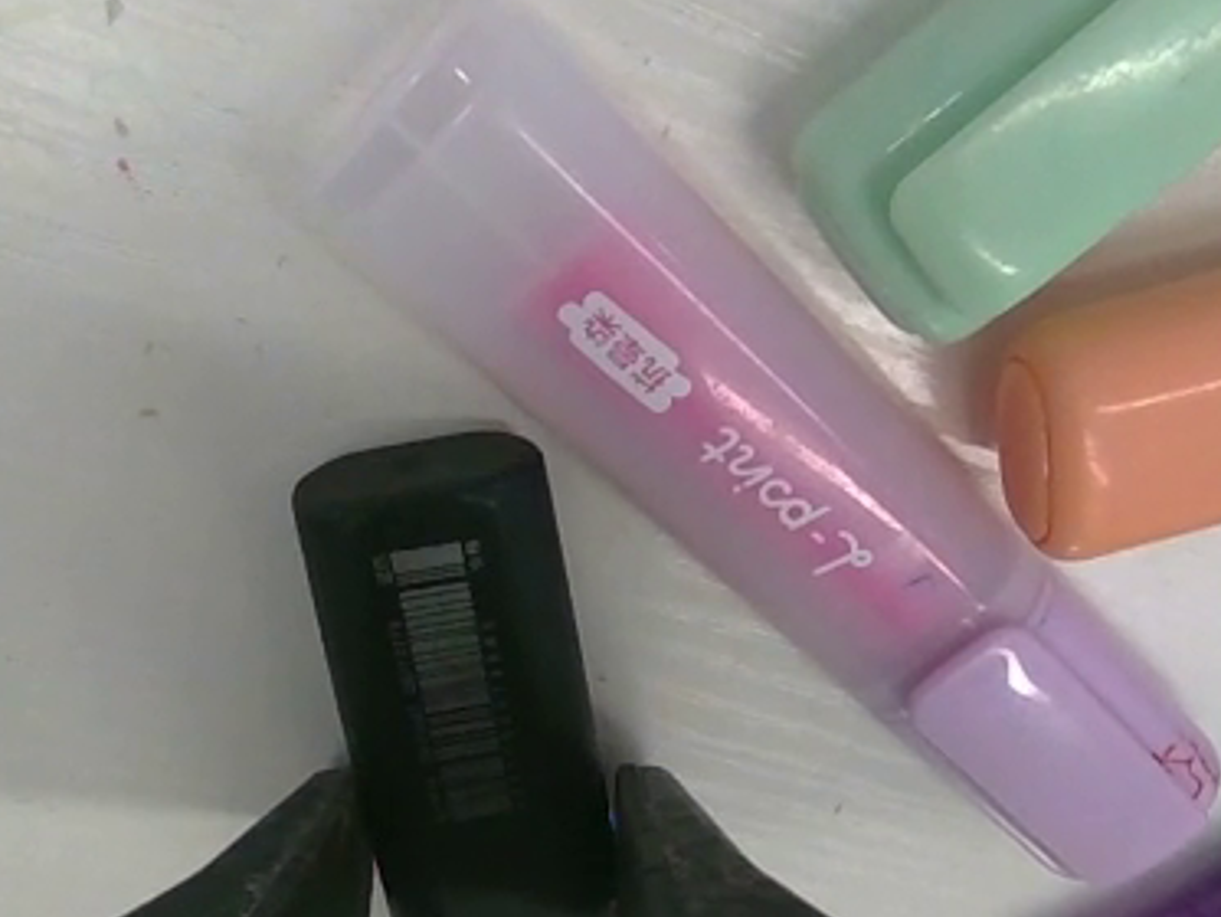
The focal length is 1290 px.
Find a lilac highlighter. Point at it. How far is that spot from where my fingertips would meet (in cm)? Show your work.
Where the fingertips would meet: pixel (489, 787), depth ≈ 14.9 cm
Lilac highlighter: pixel (499, 194), depth ≈ 10.2 cm
Forward = object depth - fingertip depth = 10.2 - 14.9 = -4.7 cm
Right of the fingertips ≈ 0.3 cm
Down from the fingertips ≈ -5.2 cm
Total distance = √(forward² + right² + down²) = √((-4.7)² + 0.3² + (-5.2)²) = 7.0 cm
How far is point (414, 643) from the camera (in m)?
0.122
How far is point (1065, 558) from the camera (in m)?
0.119
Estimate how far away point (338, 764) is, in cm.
14.6
